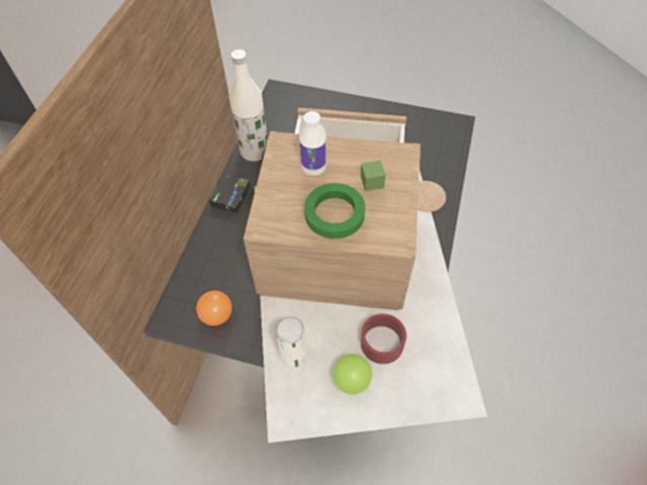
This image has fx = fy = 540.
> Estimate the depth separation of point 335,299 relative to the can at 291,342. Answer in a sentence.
Compared with the can at 291,342, point 335,299 is farther from the lens by 17.0 centimeters.
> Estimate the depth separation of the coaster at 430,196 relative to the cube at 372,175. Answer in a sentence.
Compared with the cube at 372,175, the coaster at 430,196 is farther from the lens by 29.1 centimeters.
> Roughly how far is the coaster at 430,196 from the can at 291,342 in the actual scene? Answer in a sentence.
The distance from the coaster at 430,196 to the can at 291,342 is 55.3 centimeters.
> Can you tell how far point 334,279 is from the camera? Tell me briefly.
From the lens, point 334,279 is about 108.4 centimeters away.
